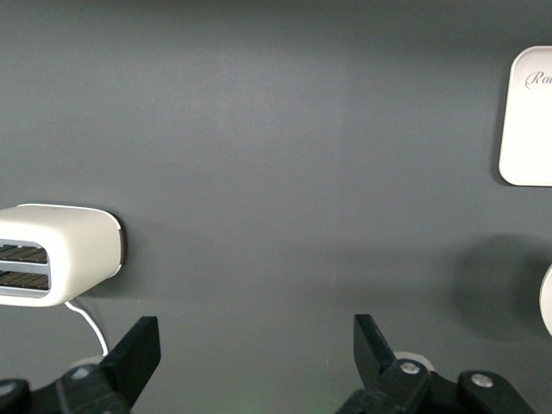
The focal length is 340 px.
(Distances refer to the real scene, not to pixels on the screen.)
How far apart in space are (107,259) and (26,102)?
335 millimetres

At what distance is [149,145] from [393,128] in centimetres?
43.7

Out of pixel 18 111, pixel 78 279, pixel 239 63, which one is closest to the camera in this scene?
pixel 78 279

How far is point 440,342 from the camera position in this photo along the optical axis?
2.049 feet

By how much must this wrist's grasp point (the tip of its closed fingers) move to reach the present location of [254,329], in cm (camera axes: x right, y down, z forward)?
(-3.8, 17.0, 49.0)

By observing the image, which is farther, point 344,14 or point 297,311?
point 297,311

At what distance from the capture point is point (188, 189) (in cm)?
62.1

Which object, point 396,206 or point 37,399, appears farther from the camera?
point 396,206

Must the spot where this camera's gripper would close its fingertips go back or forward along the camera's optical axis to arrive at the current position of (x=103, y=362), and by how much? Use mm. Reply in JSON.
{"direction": "back", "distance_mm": 48}

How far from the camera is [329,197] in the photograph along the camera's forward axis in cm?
59.9

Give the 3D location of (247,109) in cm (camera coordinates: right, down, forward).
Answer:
(-5.6, -17.7, 58.7)

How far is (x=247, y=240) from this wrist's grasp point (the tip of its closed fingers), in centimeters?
46.4

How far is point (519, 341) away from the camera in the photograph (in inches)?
24.04

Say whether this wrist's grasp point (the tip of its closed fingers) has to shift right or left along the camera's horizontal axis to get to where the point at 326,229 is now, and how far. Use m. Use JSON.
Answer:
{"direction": "right", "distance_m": 0.097}

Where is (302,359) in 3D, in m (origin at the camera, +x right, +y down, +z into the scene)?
(0.046, 0.292, 0.656)

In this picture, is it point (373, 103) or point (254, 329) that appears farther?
point (254, 329)

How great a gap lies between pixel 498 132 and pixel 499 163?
52mm

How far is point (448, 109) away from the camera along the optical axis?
0.56 meters

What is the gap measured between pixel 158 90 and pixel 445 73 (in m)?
0.49

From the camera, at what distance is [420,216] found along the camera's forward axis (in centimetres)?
59.0

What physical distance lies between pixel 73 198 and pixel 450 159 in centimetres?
70.0

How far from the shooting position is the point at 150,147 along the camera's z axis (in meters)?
0.61

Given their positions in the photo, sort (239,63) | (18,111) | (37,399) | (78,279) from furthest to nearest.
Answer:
(18,111)
(239,63)
(78,279)
(37,399)

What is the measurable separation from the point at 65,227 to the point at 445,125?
0.64m

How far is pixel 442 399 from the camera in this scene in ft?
0.32

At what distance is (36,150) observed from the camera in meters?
0.64

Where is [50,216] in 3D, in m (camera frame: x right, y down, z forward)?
(-0.382, 0.010, 0.555)
